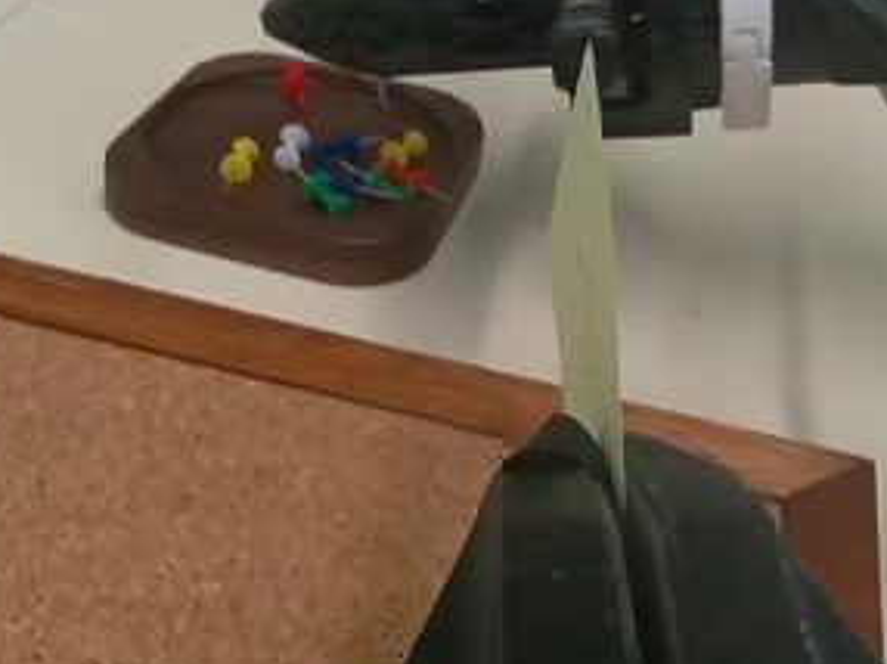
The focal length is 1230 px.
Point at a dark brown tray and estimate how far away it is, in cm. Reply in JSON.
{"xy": [162, 172], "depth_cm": 31.1}
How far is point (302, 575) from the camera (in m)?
0.210
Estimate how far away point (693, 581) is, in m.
0.072
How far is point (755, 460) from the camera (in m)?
0.246
